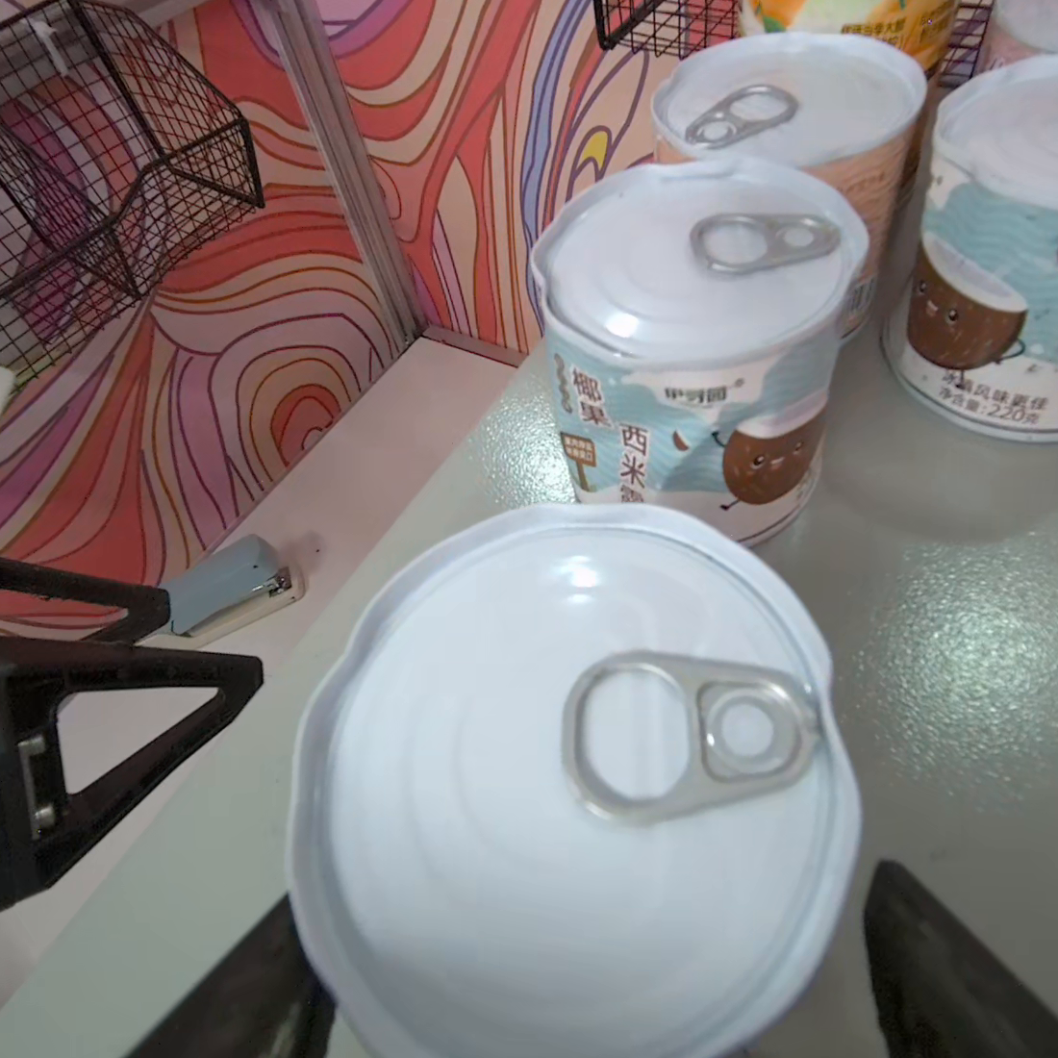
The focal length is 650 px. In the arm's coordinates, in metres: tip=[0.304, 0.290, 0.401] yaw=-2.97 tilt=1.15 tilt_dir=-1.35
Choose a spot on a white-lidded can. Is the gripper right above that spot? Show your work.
White-lidded can: pixel (575, 799)
Spot straight below the gripper: (584, 899)
Error right in the image ≈ 0.002 m
Error up in the image ≈ 0.005 m
Image right, in the arm's axes = (cos(yaw), sin(yaw)) = (cos(-2.97), sin(-2.97)) = (-0.985, -0.171)
Image up, in the arm's axes = (-sin(yaw), cos(yaw)) = (0.171, -0.985)
Move = error right × image right + error up × image up = 0.002 × (-0.985, -0.171) + 0.005 × (0.171, -0.985) = (-0.001, -0.005) m
New position = tip + move = (0.304, 0.290) + (-0.001, -0.005) = (0.303, 0.285) m
Length of the move = √((-0.001)² + (-0.005)²) = 0.005 m
Lined up (within 0.02 m)? 0.005 < 0.02, so yes
